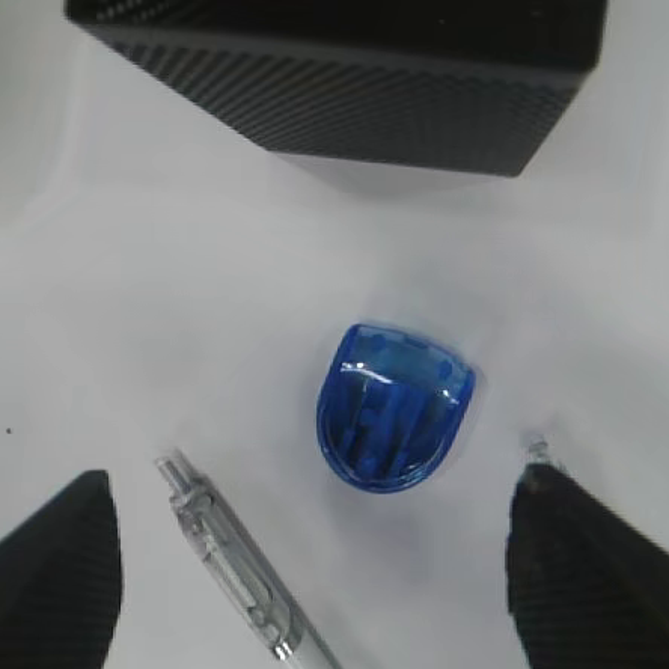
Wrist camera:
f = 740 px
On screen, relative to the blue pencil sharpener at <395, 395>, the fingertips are lower.
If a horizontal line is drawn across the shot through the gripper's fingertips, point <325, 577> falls below it.
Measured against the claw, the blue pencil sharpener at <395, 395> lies right.
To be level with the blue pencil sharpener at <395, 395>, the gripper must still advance 2.5 in.
